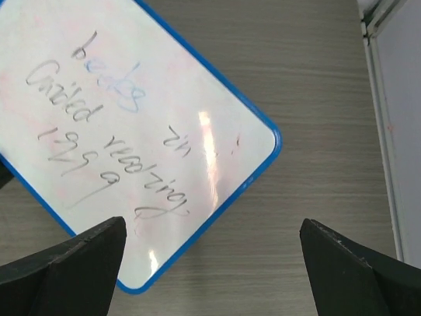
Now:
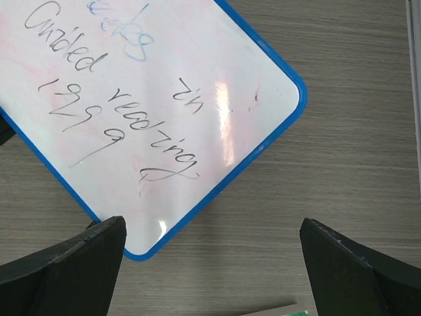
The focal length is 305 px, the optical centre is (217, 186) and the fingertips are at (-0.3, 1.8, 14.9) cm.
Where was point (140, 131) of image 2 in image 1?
[134, 174]
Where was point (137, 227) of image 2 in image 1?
[133, 262]
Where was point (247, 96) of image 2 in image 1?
[229, 141]
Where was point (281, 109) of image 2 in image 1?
[260, 151]
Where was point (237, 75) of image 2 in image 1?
[220, 124]
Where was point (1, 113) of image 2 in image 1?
[2, 159]
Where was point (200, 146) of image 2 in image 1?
[190, 186]
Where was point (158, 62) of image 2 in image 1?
[149, 113]
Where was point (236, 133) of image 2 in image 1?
[222, 174]
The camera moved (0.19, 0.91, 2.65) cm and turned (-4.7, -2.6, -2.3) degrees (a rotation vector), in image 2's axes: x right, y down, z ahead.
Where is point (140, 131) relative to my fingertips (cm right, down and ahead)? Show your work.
In image 1: (134, 174)
Lens distortion: small
With the camera's turn undone = (134, 174) rotated by (4.7, 2.6, 2.3) degrees = (149, 146)
Shift in y = 146 - 131 = 15 px
Pixels from centre = 146 - 186 = -40 px
Depth = (focal length * move down - pixels from centre * move ahead) / shift = (305 * 0.91 - (-40) * 2.65) / 15 = (277.55 - (-106)) / 15 = 383.55 / 15 = 25.6 cm
Right of the camera = (x - centre x) * depth / focal length = (140 - 217) * 25.6 / 305 = -6.5 cm
Down from the camera = (y - centre y) * depth / focal length = (131 - 186) * 25.6 / 305 = -4.6 cm
Offset = (right, down, depth) - fingertips = (-6.5, -4.6, 25.6) - (-0.3, 1.8, 14.9) = (-6.2, -6.4, 10.7) cm
Between the fingers? no
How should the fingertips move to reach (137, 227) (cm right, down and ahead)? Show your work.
In image 1: (133, 262)
Lens distortion: small, but the shift is too small to rely on once the turn is undone
Depth ~ 27.0 cm
Right of the camera = (x - centre x) * depth / focal length = (137 - 217) * 27.0 / 305 = -7.1 cm
Down from the camera = (y - centre y) * depth / focal length = (227 - 186) * 27.0 / 305 = 3.6 cm
Offset = (right, down, depth) - fingertips = (-7.1, 3.6, 27.0) - (-0.3, 1.8, 14.9) = (-6.8, 1.8, 12.1) cm
Between the fingers? no
